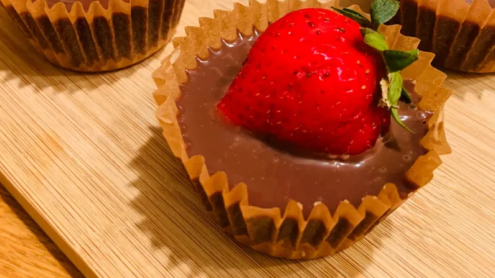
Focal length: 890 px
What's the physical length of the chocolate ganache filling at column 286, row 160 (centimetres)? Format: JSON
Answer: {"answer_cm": 6}
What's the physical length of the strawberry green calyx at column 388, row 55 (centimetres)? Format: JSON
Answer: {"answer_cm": 3}
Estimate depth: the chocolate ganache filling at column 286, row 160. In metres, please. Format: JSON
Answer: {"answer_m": 0.20}
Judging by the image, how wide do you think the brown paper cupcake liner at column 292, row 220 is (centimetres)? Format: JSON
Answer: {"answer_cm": 6}
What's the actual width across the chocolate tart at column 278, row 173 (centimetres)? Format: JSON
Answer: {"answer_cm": 6}
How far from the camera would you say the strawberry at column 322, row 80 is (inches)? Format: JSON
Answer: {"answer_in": 8}
